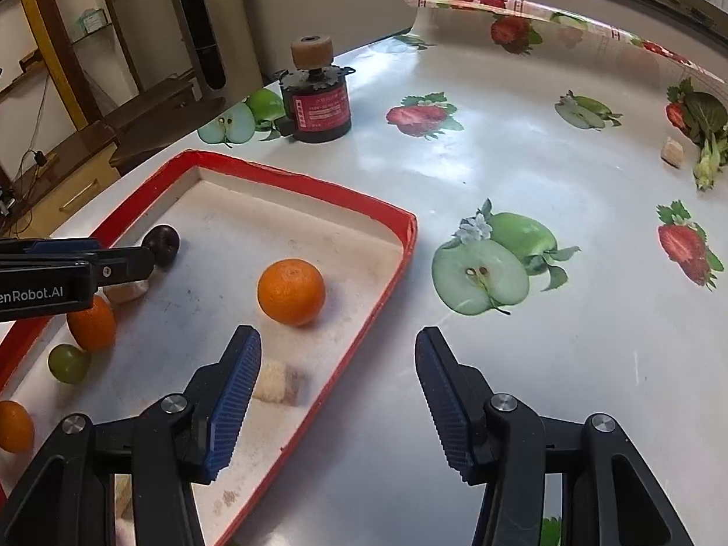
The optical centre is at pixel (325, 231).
Input: Provide the 3D position vector of the grape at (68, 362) in the camera's frame, axes x right, y down, z forward, in inches.
Output: -6.3, 2.9, 6.4
